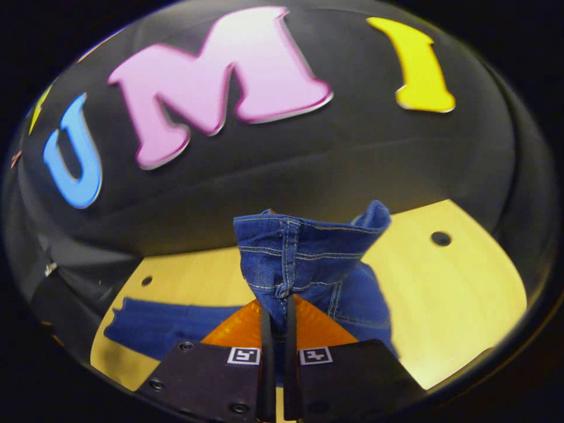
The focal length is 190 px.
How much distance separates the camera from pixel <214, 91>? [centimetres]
26.6
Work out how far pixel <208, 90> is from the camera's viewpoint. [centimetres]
26.2
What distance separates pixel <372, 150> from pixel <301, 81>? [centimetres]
22.6
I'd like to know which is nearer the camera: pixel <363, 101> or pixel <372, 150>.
pixel <363, 101>
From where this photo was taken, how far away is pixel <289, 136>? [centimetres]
34.5
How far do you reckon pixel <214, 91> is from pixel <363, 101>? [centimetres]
29.0
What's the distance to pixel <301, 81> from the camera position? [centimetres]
26.9
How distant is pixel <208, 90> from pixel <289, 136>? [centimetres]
19.3
